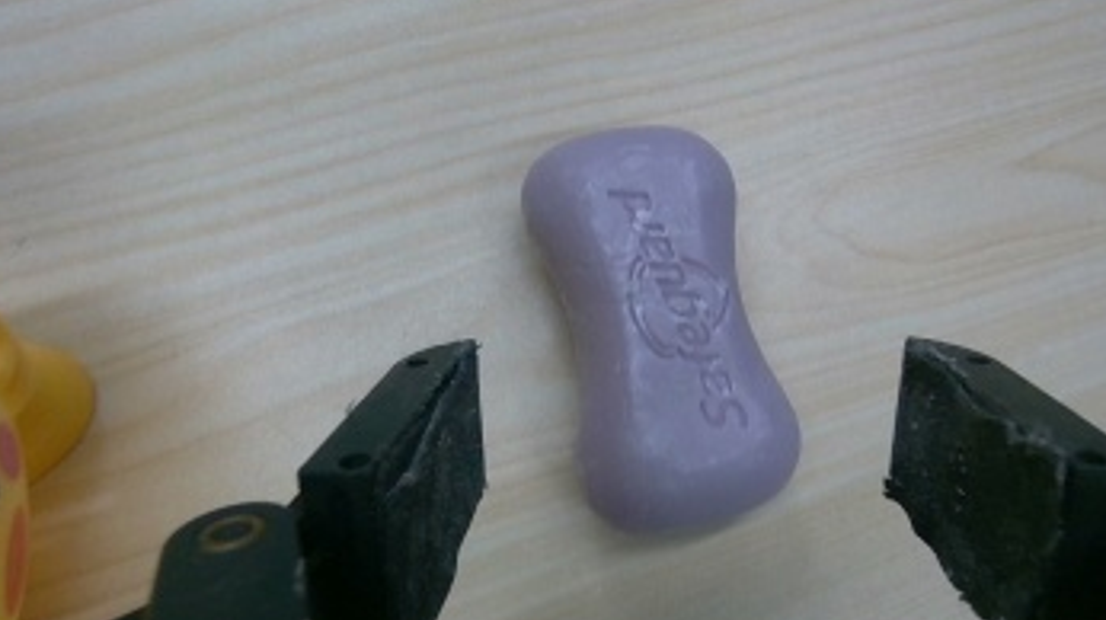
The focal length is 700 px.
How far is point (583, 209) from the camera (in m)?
0.16
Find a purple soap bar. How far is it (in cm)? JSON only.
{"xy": [688, 433], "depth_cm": 14.6}
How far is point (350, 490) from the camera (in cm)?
6.7
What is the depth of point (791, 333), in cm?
18.9
